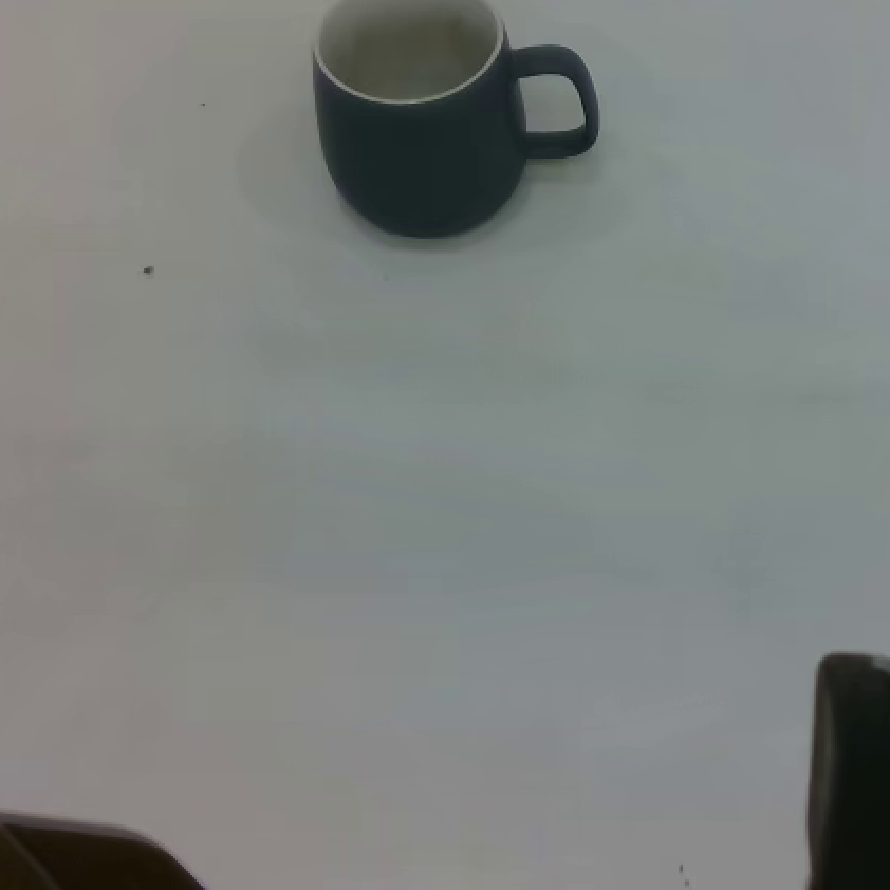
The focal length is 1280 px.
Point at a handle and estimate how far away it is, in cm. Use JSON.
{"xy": [544, 60], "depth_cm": 58.2}
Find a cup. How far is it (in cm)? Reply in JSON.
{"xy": [428, 140], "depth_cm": 54.2}
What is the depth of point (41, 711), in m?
0.48
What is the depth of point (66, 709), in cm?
48.0
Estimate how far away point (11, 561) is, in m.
0.51
